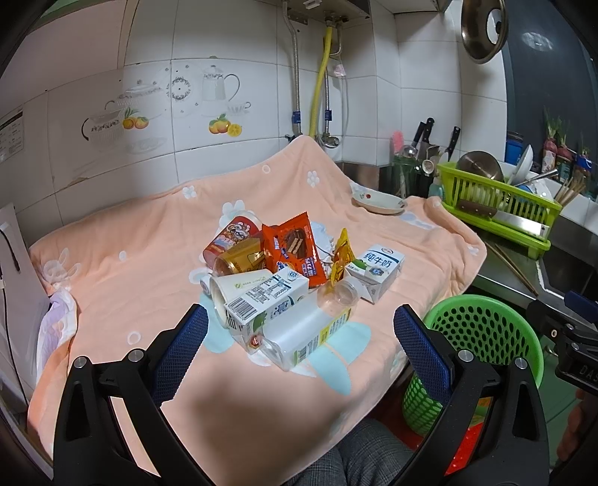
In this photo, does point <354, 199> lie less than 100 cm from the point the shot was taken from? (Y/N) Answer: Y.
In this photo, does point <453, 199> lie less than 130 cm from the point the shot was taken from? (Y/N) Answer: Y.
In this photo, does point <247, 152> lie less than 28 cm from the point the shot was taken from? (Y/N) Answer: N.
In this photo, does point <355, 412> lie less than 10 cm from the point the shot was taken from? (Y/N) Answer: N.
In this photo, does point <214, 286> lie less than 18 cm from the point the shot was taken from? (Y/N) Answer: N.
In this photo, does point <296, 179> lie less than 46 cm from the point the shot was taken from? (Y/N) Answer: N.
